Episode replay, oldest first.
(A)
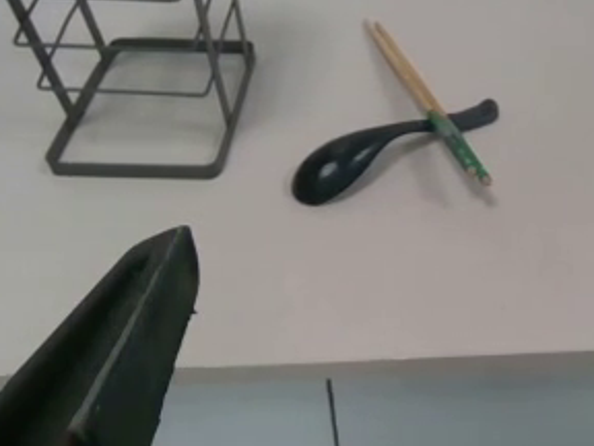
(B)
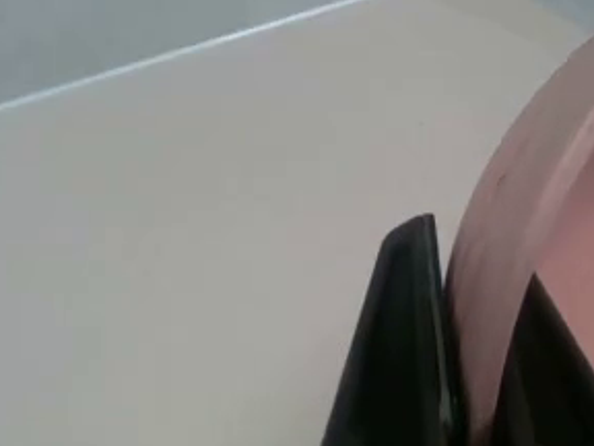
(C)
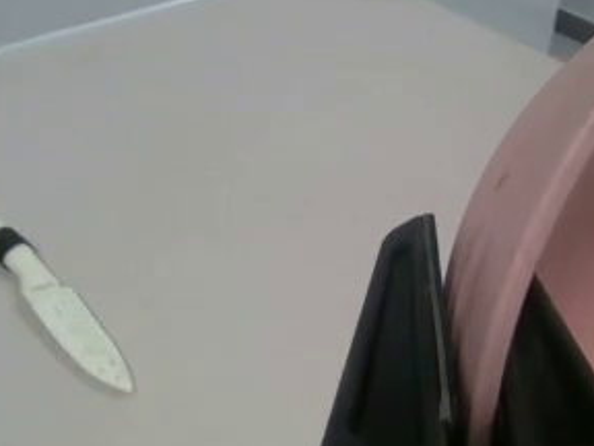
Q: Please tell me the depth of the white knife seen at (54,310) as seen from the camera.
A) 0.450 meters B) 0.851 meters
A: A)
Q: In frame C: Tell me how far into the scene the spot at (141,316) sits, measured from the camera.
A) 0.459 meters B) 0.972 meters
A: A)
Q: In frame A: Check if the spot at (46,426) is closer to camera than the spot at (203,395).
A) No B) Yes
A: B)
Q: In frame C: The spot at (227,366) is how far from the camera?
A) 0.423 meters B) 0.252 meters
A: A)
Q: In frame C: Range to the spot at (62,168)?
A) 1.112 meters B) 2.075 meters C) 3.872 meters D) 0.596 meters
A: D)
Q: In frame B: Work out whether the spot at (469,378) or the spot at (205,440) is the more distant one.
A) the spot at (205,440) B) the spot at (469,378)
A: A)
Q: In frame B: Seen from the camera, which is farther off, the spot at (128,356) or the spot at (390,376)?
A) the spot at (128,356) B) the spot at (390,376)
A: A)
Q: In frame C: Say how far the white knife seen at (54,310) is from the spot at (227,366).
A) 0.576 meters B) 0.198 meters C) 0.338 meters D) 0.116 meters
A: D)
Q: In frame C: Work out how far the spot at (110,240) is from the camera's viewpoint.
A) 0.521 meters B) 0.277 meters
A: A)
